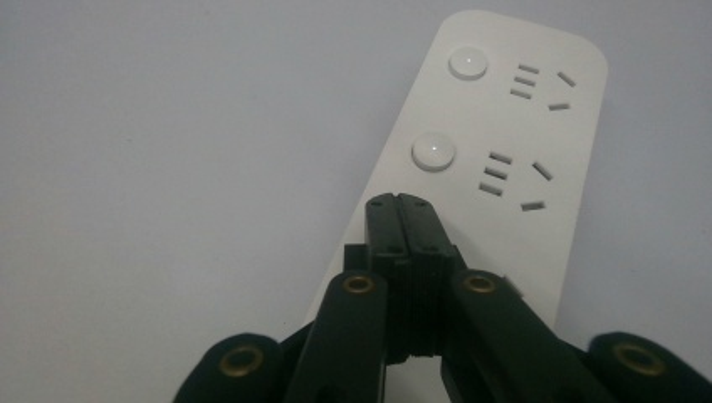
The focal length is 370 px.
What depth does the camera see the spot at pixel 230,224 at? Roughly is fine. 151 mm
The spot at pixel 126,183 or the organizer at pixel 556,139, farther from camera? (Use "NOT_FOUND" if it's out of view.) NOT_FOUND
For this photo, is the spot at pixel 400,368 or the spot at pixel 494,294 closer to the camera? the spot at pixel 494,294
